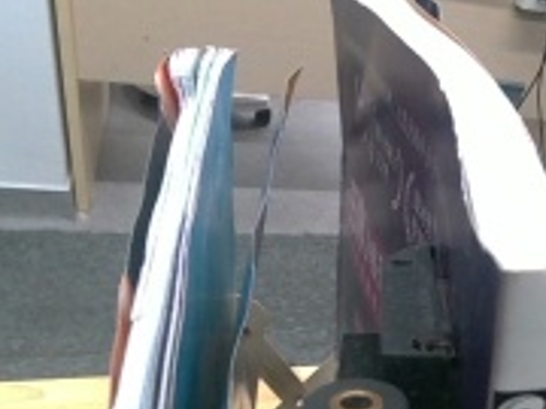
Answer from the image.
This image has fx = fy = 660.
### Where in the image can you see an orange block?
orange block not found

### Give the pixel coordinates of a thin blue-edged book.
(183,295)

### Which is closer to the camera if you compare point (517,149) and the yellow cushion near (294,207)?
not in this picture

